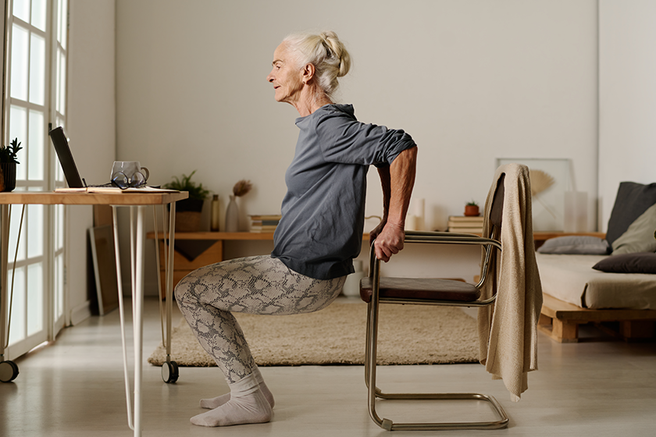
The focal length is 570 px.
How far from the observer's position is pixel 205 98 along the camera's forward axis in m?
4.79

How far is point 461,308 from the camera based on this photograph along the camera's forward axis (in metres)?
4.02

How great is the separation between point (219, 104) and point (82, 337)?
2.33 m

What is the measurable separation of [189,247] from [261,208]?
681 millimetres

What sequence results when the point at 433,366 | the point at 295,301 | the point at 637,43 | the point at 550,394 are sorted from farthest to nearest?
1. the point at 637,43
2. the point at 433,366
3. the point at 550,394
4. the point at 295,301

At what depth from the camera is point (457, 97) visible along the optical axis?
16.2 feet

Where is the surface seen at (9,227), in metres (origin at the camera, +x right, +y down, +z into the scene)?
(-1.41, 0.04, 2.51)

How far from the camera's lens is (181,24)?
15.6ft

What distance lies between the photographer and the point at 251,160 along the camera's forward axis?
4844mm

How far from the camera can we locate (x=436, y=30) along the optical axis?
16.1ft

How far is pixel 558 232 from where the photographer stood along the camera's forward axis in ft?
15.8

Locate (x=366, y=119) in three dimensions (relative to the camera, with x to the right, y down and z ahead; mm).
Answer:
(337, -861, 4945)

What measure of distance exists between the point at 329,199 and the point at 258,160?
316 cm

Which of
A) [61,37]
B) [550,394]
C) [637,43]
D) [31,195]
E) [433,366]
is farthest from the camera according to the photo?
[637,43]

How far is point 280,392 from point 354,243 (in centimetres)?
85

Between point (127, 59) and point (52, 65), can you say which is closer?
point (52, 65)

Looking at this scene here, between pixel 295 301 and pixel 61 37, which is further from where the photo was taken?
pixel 61 37

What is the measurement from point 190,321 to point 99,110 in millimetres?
2870

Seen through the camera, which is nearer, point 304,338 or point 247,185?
point 304,338

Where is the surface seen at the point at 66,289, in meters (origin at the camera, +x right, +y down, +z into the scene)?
(-1.59, 0.43, 3.45)

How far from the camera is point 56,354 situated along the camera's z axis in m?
2.83

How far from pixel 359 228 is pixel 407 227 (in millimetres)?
3005

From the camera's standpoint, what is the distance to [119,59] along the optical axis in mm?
4707
